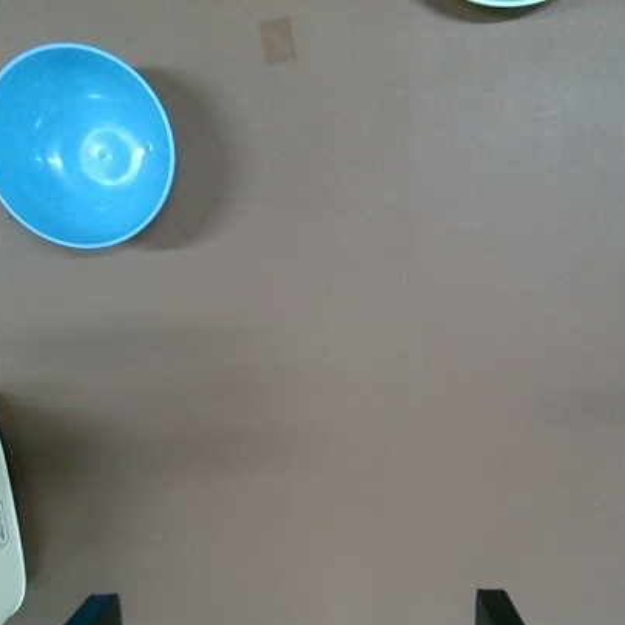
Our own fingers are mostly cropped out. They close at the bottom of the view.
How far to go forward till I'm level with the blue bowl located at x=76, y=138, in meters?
Around 0.308m.
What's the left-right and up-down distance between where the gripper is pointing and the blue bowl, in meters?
Left by 0.191m; up by 0.218m.
